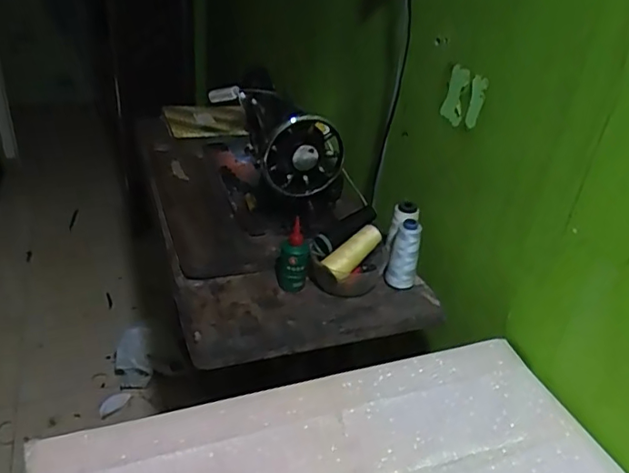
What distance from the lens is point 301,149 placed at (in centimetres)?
83.5

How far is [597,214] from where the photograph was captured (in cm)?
61.4

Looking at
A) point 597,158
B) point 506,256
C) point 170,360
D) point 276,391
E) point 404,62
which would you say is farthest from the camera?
point 170,360

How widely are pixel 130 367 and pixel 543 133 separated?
1.25 metres

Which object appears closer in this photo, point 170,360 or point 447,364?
point 447,364

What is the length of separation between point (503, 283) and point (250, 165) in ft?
1.81

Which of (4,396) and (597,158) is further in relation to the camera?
(4,396)

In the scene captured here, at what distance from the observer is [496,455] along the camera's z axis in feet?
2.07

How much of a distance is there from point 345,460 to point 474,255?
0.38 m

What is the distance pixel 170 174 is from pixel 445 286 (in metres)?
0.56

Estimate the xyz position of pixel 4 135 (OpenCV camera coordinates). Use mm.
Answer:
(-1379, -448, 2495)

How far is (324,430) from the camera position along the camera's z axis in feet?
2.09

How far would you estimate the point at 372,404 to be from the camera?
0.67 metres

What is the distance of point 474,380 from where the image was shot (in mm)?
716

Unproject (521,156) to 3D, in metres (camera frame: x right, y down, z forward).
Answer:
(0.267, -0.103, 0.722)

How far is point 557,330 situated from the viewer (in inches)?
27.50

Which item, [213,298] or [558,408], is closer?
[558,408]

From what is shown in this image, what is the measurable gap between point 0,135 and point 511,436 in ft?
8.31

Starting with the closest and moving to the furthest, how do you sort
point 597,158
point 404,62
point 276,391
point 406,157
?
point 597,158
point 276,391
point 404,62
point 406,157

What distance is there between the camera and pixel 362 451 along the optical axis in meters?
0.62

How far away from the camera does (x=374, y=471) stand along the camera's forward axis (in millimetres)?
602

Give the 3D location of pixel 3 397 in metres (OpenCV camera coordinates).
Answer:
(-0.847, 0.437, 1.524)

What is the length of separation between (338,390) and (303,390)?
43mm
